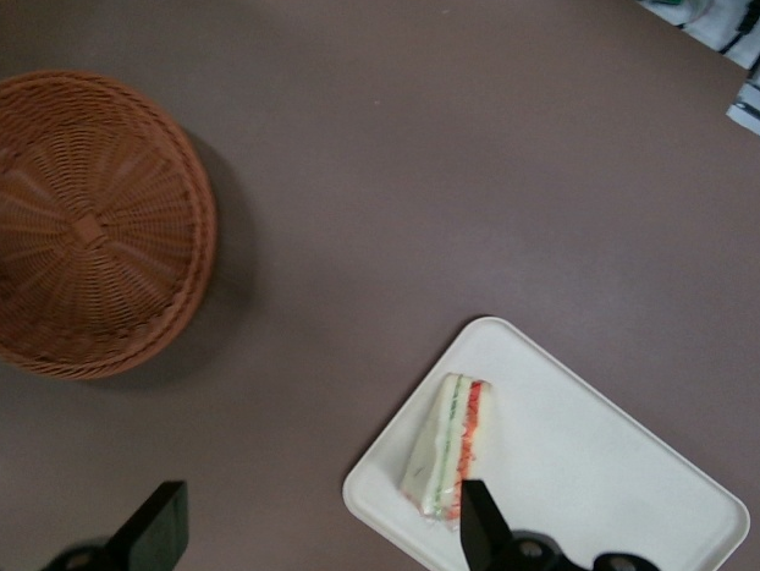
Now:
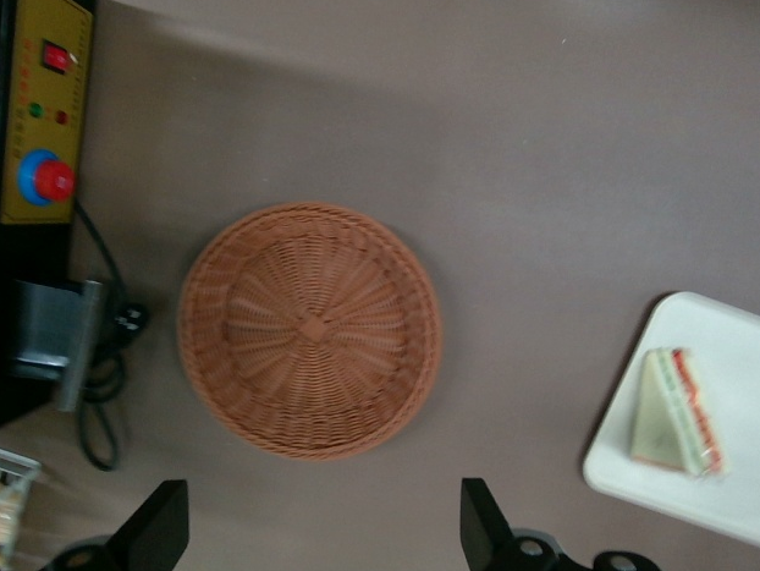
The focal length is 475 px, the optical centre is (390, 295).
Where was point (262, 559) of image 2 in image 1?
out of view
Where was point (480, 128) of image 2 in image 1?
[334, 74]
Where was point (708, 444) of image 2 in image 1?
[457, 485]
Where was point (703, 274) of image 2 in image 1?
[527, 306]
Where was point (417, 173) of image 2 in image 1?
[254, 99]
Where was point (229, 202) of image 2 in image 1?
[44, 64]
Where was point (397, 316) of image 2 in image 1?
[184, 244]
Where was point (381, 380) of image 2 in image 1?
[148, 312]
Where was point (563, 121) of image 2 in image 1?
[423, 94]
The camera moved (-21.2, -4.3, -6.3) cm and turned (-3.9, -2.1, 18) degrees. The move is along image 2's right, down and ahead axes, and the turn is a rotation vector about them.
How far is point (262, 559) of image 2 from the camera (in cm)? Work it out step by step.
Match in image 1: out of view, so can't triangulate
Depth by eye ≈ 62.7 cm
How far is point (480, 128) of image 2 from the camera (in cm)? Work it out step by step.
Match in image 1: (334, 74)
Lens distortion: small
Corrected for the turn = (334, 74) rotated by (3.9, 2.1, -18) degrees = (277, 62)
Parallax in x = 277 − 480 = -203 px
Pixels from centre = 277 − 390 = -113 px
Depth = (focal length × move right − pixels from centre × move ahead) ÷ parallax = (475 × (-21.2) − (-113) × (-6.3)) ÷ (-203) = (-10070 − 711.9) ÷ (-203) = -10781.9 ÷ (-203) = 53.1 cm
